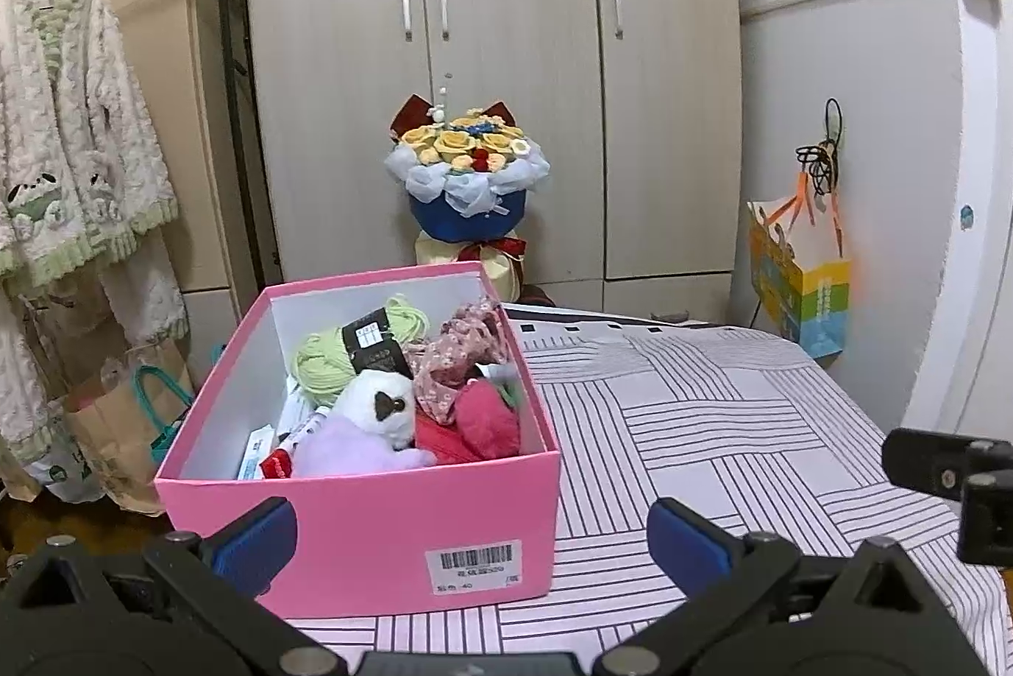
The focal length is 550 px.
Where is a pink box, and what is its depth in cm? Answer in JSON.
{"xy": [371, 536], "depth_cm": 25.8}
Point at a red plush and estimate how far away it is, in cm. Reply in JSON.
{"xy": [486, 423], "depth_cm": 35.5}
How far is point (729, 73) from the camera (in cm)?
98.4
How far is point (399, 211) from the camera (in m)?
1.08
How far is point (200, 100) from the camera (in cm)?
101.2
